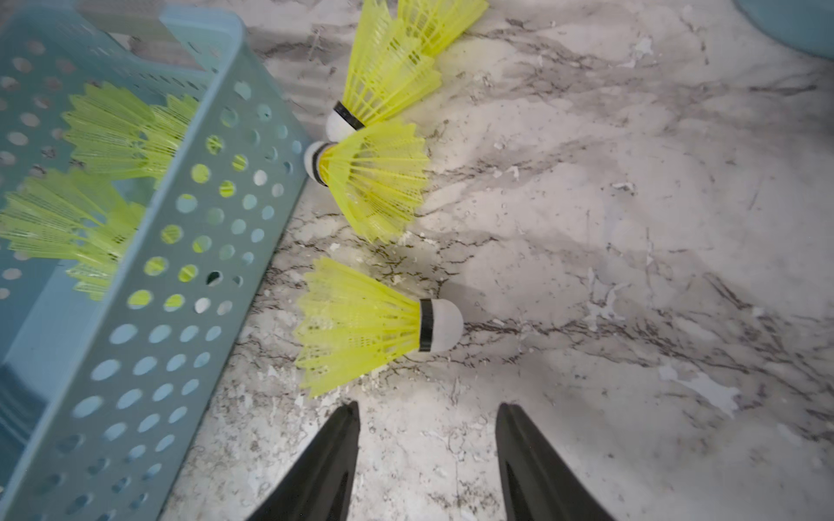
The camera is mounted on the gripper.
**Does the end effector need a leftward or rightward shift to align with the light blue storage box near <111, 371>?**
left

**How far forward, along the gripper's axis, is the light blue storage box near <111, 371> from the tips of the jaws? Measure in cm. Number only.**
2.6

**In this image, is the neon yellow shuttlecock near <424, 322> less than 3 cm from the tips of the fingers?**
no

